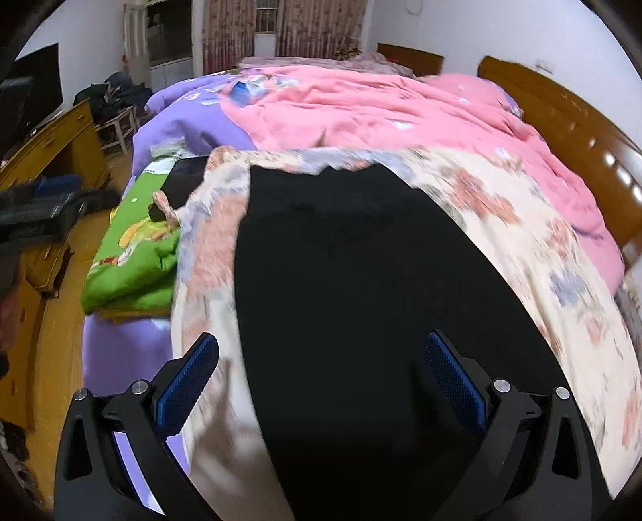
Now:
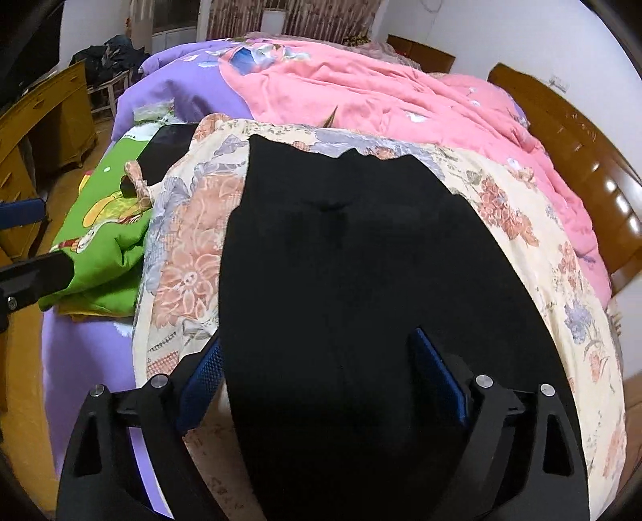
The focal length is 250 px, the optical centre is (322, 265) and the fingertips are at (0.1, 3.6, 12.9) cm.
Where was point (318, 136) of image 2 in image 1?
[304, 158]
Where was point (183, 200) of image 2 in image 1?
[205, 217]
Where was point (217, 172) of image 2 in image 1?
[229, 194]
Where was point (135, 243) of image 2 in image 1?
[169, 253]
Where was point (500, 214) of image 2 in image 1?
[472, 200]
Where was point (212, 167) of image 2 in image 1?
[225, 191]
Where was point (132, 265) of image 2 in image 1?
[168, 269]
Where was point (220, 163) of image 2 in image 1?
[230, 188]
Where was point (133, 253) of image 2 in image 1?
[168, 260]
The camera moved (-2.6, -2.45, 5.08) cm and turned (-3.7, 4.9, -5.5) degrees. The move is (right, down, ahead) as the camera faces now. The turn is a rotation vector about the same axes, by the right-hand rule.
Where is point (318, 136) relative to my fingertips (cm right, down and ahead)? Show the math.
Match in image 1: (304, 158)
Lens distortion: small
Without the rotation = (304, 158) rotated by (3.7, -4.9, 5.5) degrees = (293, 135)
Parallax in x = 293 − 318 = -25 px
Pixels from centre = 293 − 322 = -29 px
Depth = (focal length × move right − pixels from centre × move ahead) / parallax = (250 × (-2.6) − (-29) × 5.08) / (-25) = (-650 − (-147.32)) / (-25) = -502.68 / (-25) = 20.1 cm
Right of the camera ≈ -0.4 cm
Down from the camera ≈ -11.5 cm
From the fingertips = (right, down, depth) − fingertips = (-0.4, -11.5, 20.1) − (0.1, 3.6, 12.9) = (-0.5, -15.1, 7.2) cm
Between the fingers? no
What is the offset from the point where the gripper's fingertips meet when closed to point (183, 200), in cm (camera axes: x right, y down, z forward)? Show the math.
Match in image 1: (205, 217)
Lens distortion: noticeable, but triangulation still works here
Without the rotation = (205, 217) rotated by (3.7, -4.9, 5.5) degrees = (182, 185)
Parallax in y = 185 − 200 = -15 px
Pixels from centre = 185 − 265 = -80 px
Depth = (focal length × move down − pixels from centre × move ahead) / parallax = (250 × (-2.45) − (-80) × 5.08) / (-15) = (-612.5 − (-406.4)) / (-15) = -206.1 / (-15) = 13.7 cm
Right of the camera ≈ -8.9 cm
Down from the camera ≈ -4.2 cm
From the fingertips = (right, down, depth) − fingertips = (-8.9, -4.2, 13.7) − (0.1, 3.6, 12.9) = (-9.0, -7.8, 0.8) cm
Between the fingers? no
